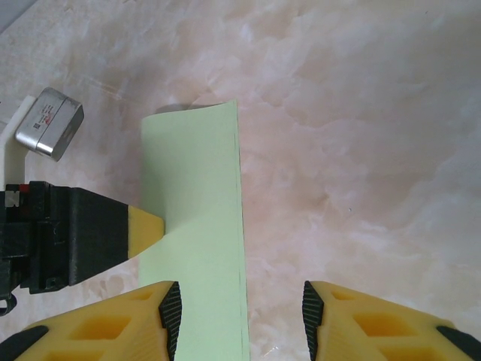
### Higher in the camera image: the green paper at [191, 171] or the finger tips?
The green paper at [191, 171].

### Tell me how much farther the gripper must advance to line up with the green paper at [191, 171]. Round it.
15 centimeters.

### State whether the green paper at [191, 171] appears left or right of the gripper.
Left.

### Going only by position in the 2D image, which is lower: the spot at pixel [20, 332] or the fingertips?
The spot at pixel [20, 332].

